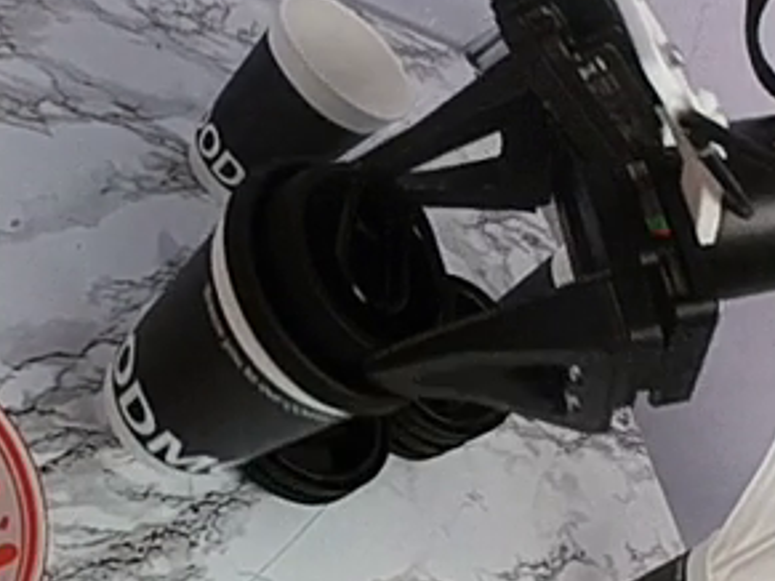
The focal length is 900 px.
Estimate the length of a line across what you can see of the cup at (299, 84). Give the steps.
True size ≈ 12.5 cm
Endpoints: (190, 152), (378, 35)
Size in pixels = √((378 − 190)² + (152 − 35)²) = 221 px
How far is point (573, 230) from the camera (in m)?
0.289
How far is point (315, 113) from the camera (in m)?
0.439
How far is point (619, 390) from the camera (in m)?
0.253
